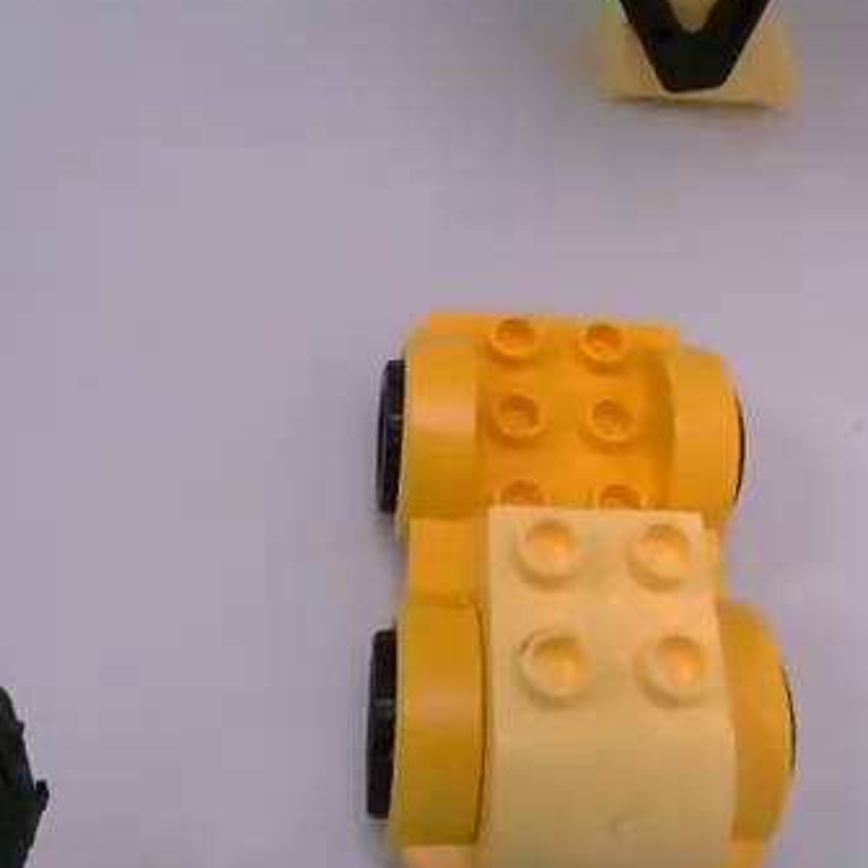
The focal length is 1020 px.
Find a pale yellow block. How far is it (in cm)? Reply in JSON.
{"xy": [612, 742], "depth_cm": 13.0}
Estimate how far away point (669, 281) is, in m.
0.225
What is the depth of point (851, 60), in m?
0.279
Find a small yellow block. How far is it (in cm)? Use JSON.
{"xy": [763, 76], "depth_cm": 26.0}
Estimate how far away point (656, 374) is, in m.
0.177
